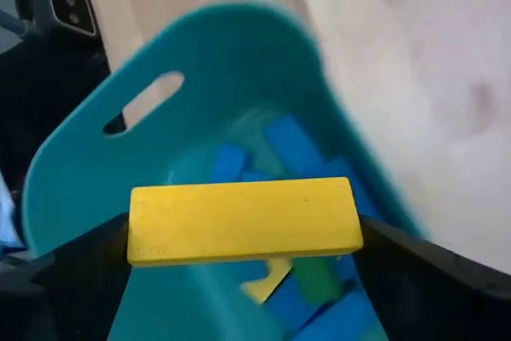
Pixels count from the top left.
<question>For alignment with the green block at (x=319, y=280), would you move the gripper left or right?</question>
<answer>Right</answer>
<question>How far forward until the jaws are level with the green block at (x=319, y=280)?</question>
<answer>~68 mm</answer>
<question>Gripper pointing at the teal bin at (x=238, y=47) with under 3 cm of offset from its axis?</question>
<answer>No</answer>
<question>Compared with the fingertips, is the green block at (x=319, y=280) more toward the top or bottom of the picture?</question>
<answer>Bottom</answer>
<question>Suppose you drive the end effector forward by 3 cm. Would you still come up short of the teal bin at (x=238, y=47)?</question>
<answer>Yes</answer>
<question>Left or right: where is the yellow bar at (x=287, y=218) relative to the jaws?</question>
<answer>Right</answer>
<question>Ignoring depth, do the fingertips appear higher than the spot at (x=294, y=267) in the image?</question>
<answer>Yes</answer>
